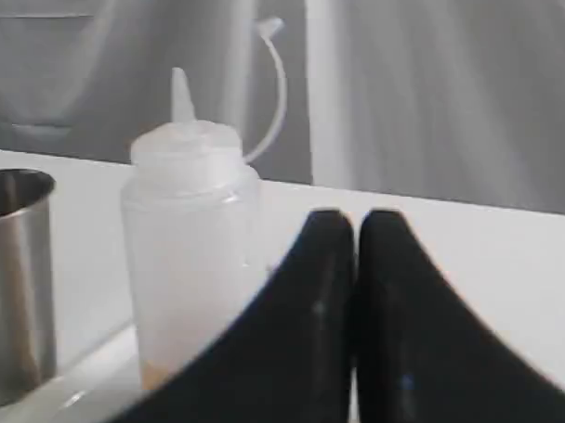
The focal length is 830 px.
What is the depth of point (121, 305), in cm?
60.9
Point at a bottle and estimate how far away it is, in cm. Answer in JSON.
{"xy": [191, 190], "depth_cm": 40.1}
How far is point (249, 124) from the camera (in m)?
1.080
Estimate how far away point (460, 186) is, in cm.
101.6
